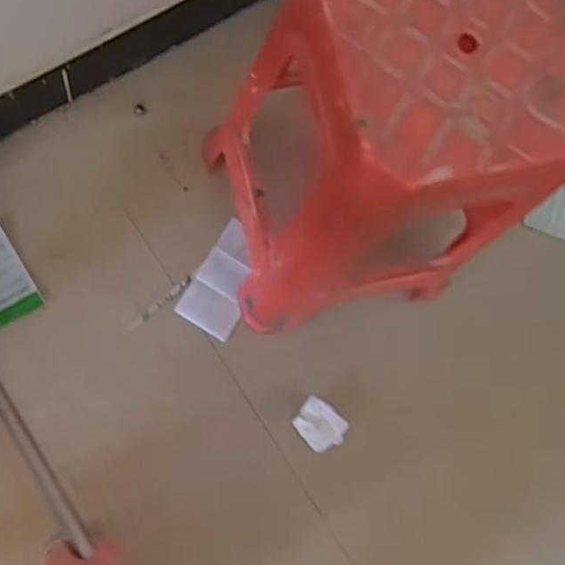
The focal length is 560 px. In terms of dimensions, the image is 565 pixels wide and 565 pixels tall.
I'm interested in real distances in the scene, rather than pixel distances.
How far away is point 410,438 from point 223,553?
1.370ft

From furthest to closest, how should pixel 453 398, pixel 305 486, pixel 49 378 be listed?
1. pixel 453 398
2. pixel 305 486
3. pixel 49 378

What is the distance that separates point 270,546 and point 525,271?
68.7 centimetres

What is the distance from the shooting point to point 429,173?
619 millimetres

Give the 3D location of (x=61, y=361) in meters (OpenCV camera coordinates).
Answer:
(-0.375, 0.131, 0.900)

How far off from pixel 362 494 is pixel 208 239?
1.771ft

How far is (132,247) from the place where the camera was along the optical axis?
0.995 metres

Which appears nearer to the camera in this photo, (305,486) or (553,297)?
(305,486)

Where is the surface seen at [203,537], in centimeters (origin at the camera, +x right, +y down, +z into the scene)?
(-13.3, 43.5, 89.9)

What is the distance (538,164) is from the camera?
0.673m

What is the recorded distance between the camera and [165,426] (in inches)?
36.81

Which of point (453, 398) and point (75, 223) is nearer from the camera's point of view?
point (75, 223)

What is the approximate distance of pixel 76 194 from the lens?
3.331 feet

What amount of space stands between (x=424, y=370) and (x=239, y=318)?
1.238 feet

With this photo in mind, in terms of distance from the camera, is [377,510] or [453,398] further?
[453,398]

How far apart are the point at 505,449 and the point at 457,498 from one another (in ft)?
0.417

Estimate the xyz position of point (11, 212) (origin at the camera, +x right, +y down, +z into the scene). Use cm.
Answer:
(-48.5, -12.6, 97.7)

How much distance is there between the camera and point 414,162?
618 mm

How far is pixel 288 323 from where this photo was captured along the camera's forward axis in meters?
1.002

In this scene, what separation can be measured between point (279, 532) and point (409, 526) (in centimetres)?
24.3

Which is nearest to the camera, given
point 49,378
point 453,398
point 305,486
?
point 49,378

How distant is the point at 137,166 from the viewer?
1035 millimetres

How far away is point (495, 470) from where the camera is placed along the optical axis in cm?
104.6
